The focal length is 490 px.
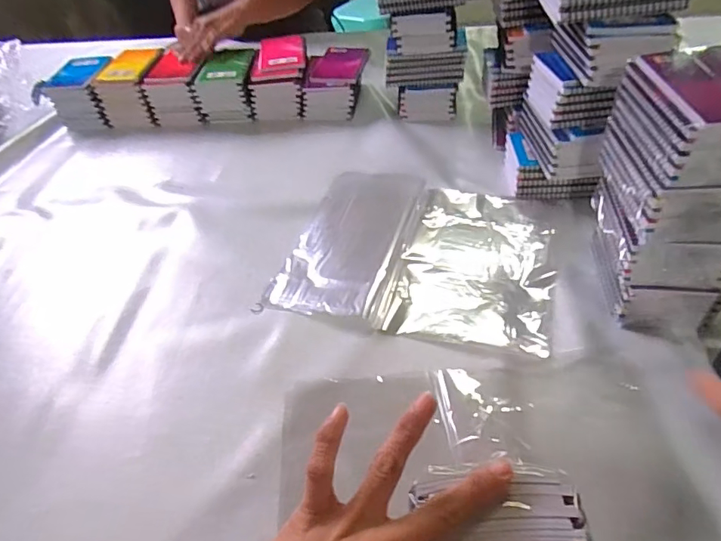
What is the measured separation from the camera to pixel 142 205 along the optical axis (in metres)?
0.728

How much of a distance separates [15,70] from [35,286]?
19.88 inches

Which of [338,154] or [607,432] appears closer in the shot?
[607,432]

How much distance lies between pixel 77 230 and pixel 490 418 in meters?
0.596

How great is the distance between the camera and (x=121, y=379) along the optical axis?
50.5cm

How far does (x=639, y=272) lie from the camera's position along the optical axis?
0.454 metres

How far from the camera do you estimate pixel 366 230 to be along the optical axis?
0.627m

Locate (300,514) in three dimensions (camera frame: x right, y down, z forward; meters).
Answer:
(-0.031, 0.126, 0.251)

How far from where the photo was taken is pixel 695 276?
44.4 cm

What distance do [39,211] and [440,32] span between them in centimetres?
64.7

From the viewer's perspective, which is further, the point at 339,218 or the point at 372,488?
the point at 339,218

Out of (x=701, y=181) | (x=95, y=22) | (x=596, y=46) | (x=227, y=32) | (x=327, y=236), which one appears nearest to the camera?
(x=701, y=181)

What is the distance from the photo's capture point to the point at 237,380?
500mm

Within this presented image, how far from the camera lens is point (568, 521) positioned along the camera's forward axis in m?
0.261

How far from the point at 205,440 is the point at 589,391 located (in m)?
0.359

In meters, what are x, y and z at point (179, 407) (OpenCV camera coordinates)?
(-0.178, 0.135, 0.479)

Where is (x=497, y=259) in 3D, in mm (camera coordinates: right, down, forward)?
(165, -13, 587)

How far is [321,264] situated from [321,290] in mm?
40

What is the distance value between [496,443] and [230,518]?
0.234m

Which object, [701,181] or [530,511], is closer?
[530,511]

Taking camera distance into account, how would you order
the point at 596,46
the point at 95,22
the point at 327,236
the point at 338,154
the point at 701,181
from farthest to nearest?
the point at 95,22 → the point at 338,154 → the point at 327,236 → the point at 596,46 → the point at 701,181

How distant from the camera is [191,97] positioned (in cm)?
84.1

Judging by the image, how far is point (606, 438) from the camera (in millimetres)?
419
